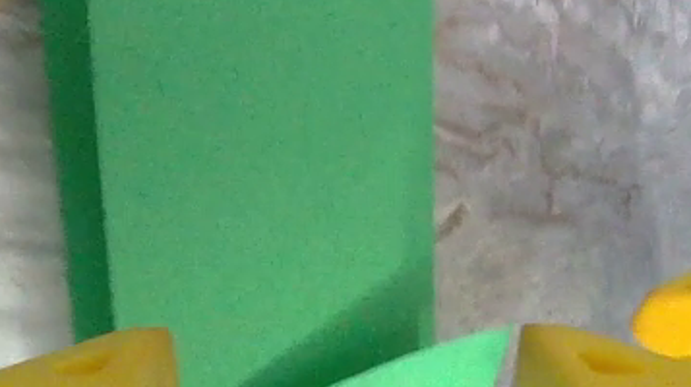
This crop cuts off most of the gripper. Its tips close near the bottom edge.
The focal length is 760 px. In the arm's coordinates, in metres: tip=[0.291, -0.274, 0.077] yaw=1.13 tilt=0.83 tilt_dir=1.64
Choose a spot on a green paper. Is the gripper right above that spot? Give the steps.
Green paper: at (260, 20)
Where the gripper would land: (129, 268)
Offset right in the picture ~ 0.029 m
Offset up in the picture ~ 0.042 m
Picture right, in the arm's axes = (cos(yaw), sin(yaw)) = (cos(1.13), sin(1.13)) = (0.427, 0.904)
Picture up, in the arm's axes = (-sin(yaw), cos(yaw)) = (-0.904, 0.427)
Move = offset right * picture right + offset up * picture up = 0.029 * (0.427, 0.904) + 0.042 * (-0.904, 0.427) = (-0.026, 0.044) m
Target = tip + move = (0.291, -0.274) + (-0.026, 0.044) = (0.265, -0.230) m
Length of the move = sqrt((-0.026)**2 + 0.044**2) = 0.051 m
Lined up (within 0.02 m)? 0.051 >= 0.02, so no
